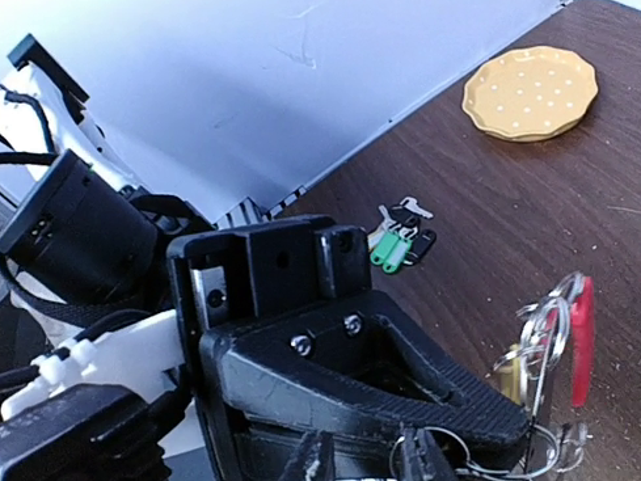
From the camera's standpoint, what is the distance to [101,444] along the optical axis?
91 millimetres

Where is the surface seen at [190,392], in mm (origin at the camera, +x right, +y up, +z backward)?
(-44, -51, -139)

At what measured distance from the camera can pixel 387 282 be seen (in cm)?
51.9

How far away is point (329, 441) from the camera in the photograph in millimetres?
90

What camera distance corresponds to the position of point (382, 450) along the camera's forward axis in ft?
0.324

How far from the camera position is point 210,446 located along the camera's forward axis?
142 millimetres

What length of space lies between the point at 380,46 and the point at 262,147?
0.249 metres

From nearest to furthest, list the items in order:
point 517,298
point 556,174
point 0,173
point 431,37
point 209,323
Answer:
point 209,323 < point 517,298 < point 556,174 < point 0,173 < point 431,37

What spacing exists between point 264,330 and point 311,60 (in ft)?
1.947

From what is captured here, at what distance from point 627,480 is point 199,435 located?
347 millimetres

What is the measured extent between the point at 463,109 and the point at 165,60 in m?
0.437

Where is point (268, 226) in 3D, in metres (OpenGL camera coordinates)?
(-0.018, 0.005, -0.148)

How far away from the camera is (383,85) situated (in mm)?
702

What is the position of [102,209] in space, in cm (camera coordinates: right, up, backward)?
(-9.2, 1.2, -17.2)

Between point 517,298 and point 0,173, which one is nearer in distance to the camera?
point 517,298

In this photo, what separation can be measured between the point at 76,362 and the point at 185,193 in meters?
0.624

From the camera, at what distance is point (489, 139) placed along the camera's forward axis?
557 mm

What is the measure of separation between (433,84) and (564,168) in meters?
0.333

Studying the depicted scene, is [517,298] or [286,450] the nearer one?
[286,450]

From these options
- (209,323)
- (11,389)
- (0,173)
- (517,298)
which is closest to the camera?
(11,389)

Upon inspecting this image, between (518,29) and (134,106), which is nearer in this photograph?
(134,106)

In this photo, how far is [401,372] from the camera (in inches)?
5.26

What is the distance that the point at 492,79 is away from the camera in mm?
599
